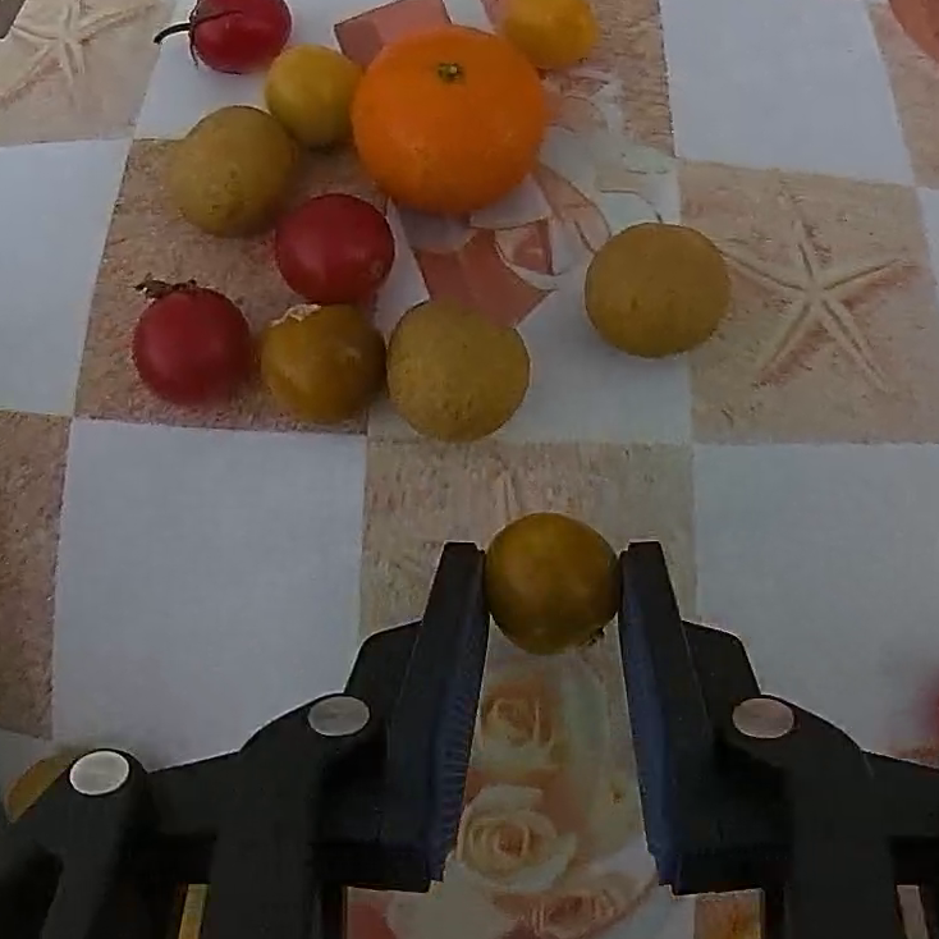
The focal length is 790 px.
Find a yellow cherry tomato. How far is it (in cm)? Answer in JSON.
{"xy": [553, 580], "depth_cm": 11.1}
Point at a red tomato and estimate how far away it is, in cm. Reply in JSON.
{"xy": [334, 247], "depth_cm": 14.0}
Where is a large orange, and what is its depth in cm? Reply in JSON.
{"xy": [449, 117], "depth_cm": 13.9}
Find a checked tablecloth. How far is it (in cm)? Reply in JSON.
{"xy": [802, 104], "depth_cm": 18.5}
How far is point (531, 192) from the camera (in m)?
0.167
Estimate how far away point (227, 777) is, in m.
0.071
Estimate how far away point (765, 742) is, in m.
0.072
